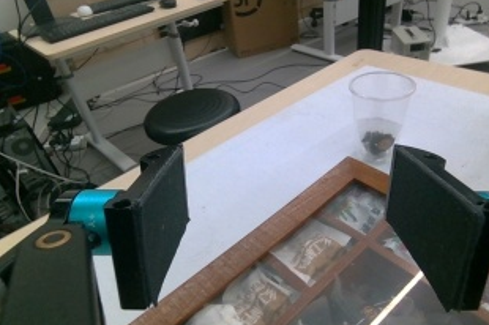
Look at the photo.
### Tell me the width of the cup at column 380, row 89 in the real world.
5.6 cm.

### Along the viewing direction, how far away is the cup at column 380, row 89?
40.8 cm.

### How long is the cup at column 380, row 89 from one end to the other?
8.9 cm.

